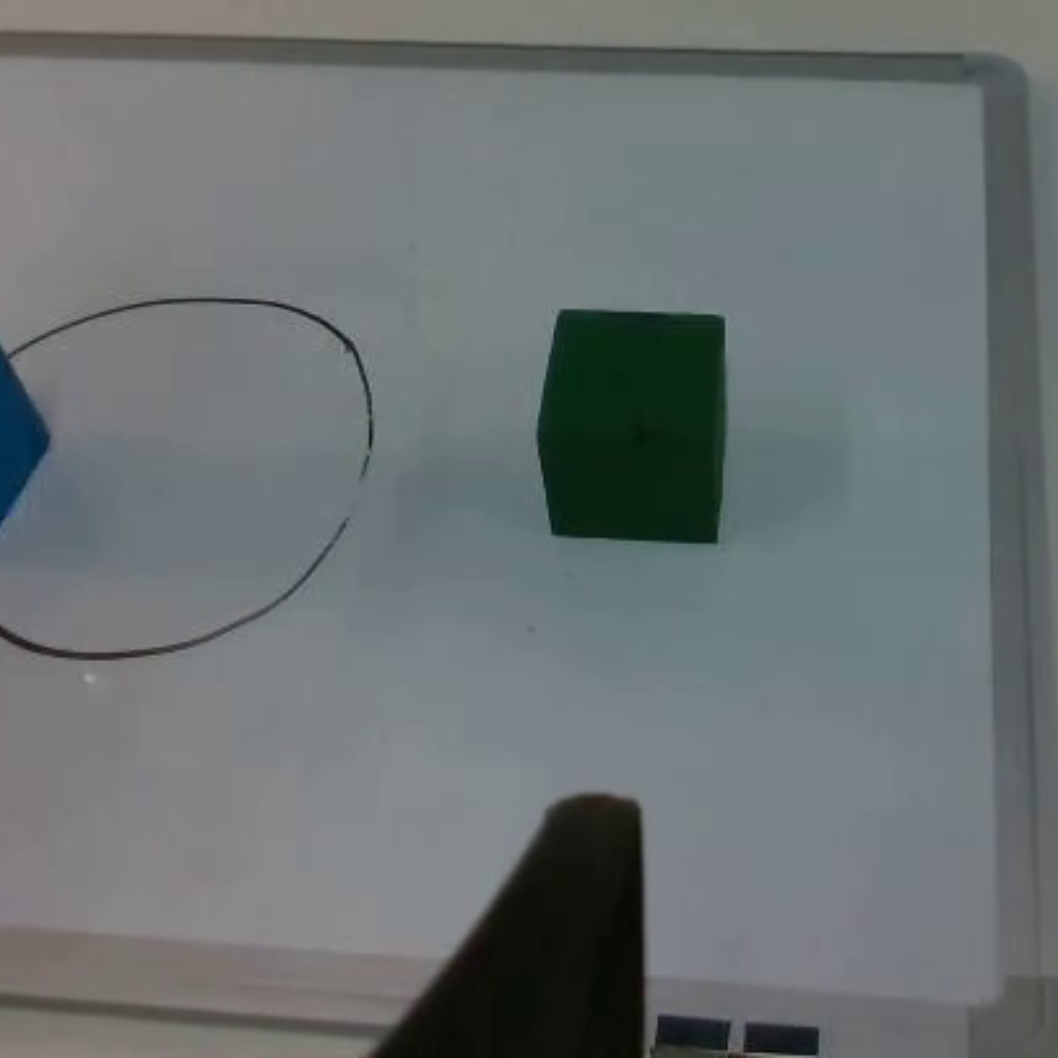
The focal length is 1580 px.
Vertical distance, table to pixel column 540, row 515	0 cm.
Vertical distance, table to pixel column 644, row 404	6 cm.
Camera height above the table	37 cm.
